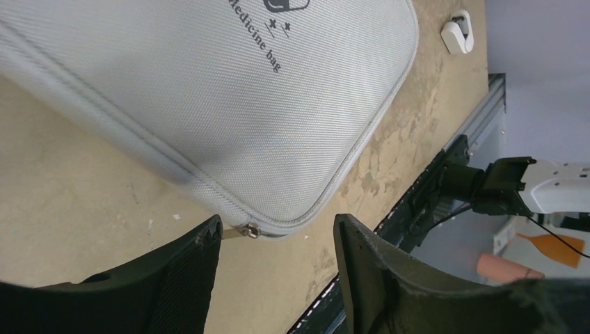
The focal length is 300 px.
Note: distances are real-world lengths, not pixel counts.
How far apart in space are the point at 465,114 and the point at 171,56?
0.591 meters

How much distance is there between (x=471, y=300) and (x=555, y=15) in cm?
70.3

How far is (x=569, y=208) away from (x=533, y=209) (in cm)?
3.9

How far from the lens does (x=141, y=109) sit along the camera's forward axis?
5.68 inches

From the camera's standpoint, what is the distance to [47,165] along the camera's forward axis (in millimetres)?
197

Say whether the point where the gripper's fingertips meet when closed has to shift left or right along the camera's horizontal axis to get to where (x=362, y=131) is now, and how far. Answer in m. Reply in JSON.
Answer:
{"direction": "right", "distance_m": 0.060}

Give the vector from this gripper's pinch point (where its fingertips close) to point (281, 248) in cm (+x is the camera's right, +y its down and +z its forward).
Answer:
(-1.3, 6.6, 20.1)

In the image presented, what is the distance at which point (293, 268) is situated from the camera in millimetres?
369

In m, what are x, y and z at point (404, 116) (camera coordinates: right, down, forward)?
(0.159, -0.081, 0.451)

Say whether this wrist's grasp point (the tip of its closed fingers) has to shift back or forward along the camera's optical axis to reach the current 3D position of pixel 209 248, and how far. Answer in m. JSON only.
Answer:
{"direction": "back", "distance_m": 0.027}

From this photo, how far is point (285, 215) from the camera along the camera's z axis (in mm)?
217

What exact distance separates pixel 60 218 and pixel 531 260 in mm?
1113

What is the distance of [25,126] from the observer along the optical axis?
186mm

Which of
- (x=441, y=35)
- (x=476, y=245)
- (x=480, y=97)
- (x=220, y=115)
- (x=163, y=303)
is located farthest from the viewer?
(x=476, y=245)

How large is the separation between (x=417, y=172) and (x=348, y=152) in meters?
0.314

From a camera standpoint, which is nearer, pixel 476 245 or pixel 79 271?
pixel 79 271

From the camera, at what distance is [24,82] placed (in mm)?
118

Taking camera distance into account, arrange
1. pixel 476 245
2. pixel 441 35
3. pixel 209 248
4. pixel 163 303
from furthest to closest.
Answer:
pixel 476 245 → pixel 441 35 → pixel 209 248 → pixel 163 303

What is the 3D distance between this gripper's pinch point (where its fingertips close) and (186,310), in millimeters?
63

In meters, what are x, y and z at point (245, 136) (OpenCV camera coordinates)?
(-0.032, -0.020, 0.180)

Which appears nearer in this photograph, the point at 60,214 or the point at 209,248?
the point at 209,248

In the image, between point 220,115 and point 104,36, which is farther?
point 220,115

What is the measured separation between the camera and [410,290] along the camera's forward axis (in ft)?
0.208

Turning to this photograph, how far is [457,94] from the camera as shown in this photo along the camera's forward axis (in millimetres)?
544

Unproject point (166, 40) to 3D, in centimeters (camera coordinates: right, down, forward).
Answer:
(-6.4, -6.3, 14.3)

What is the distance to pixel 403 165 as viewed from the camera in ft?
1.571

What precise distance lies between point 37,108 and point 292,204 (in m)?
0.176
